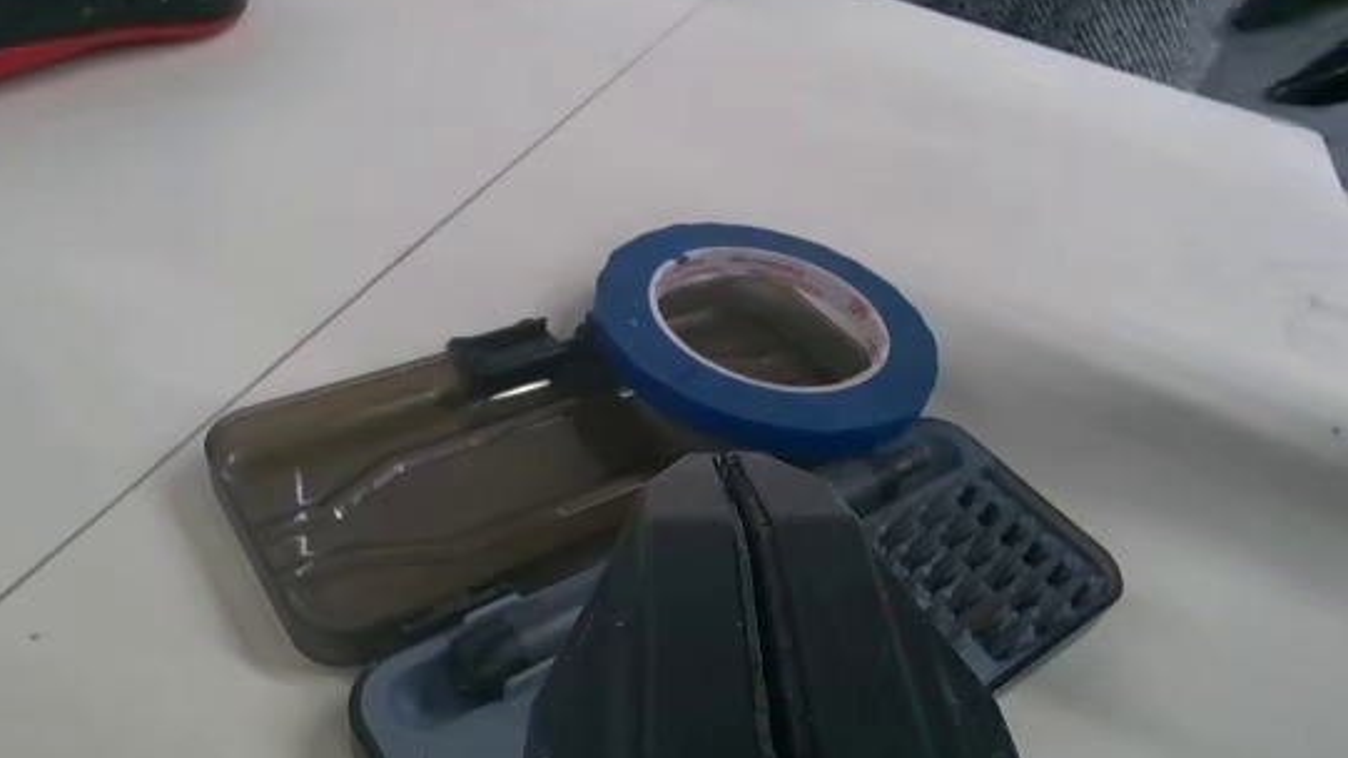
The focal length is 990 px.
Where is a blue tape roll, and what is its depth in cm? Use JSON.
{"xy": [791, 420], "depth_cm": 27.9}
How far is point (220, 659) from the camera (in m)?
0.225
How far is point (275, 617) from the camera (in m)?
0.235
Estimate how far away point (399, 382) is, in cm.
29.1
